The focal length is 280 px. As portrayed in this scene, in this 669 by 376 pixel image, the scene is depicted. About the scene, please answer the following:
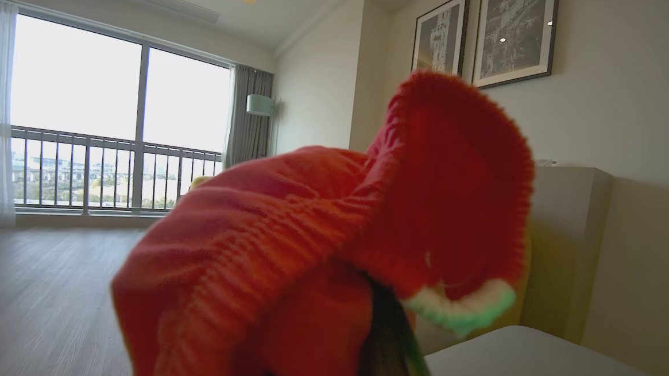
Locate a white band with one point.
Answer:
[471, 309]

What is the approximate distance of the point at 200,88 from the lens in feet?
10.200

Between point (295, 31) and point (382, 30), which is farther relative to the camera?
point (295, 31)

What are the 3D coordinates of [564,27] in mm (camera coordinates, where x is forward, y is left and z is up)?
(1163, -1013, 711)

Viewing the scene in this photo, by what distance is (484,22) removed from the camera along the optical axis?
1.487 m

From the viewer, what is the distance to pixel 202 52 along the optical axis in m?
2.919

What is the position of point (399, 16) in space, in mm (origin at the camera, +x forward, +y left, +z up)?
(2051, -482, 1275)

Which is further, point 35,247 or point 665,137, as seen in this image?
point 35,247

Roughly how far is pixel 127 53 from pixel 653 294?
398.4 cm

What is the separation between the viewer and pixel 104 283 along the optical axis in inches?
62.28

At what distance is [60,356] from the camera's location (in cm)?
99.0

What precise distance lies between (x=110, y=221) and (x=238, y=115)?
1600 millimetres

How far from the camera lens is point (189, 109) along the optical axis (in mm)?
3079

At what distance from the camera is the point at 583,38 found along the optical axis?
110.2 centimetres

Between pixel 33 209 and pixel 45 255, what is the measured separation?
3.171 feet

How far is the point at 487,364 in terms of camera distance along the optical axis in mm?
617

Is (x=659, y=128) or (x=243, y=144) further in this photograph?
(x=243, y=144)

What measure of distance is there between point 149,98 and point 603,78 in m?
3.503
